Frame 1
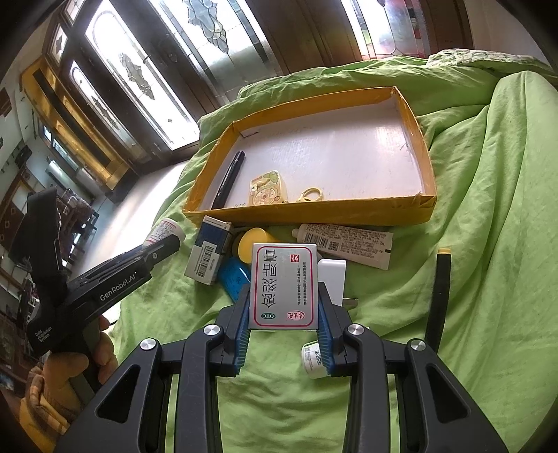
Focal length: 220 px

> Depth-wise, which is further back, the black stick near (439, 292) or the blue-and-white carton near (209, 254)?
The blue-and-white carton.
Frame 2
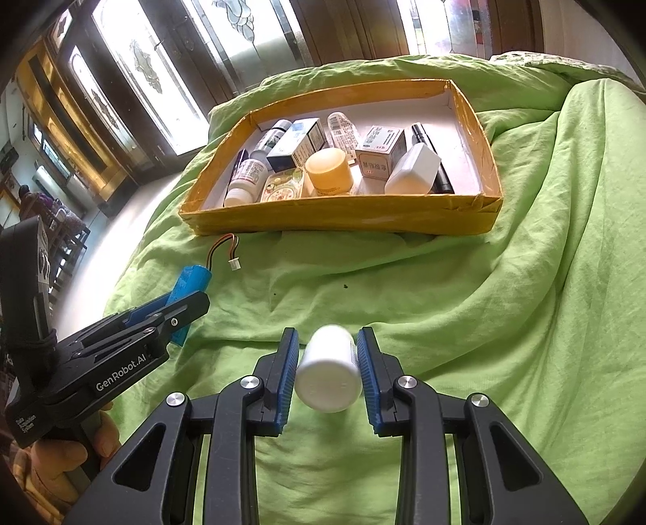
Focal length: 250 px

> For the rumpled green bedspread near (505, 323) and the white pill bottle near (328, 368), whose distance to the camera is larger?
The rumpled green bedspread.
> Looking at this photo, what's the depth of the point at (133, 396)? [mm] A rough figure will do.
170 mm.
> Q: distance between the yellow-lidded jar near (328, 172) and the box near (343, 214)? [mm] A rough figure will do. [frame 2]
48 mm.
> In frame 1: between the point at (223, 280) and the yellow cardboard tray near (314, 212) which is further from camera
The point at (223, 280).
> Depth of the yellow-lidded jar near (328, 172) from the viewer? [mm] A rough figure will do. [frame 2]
203 mm.
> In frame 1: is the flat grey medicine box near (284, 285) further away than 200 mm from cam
Nope.
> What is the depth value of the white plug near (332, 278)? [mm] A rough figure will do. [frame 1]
168 mm.
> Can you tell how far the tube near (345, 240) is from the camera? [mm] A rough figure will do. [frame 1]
205 mm.
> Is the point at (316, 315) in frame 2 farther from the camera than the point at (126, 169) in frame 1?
Nope.
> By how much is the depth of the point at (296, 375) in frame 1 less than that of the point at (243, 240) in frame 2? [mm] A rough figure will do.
87 mm.
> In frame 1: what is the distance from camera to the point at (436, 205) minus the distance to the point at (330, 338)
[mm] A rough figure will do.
117 mm.
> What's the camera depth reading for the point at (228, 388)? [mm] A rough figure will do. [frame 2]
73 mm.
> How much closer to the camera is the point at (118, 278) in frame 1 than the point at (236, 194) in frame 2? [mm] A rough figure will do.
119 mm.
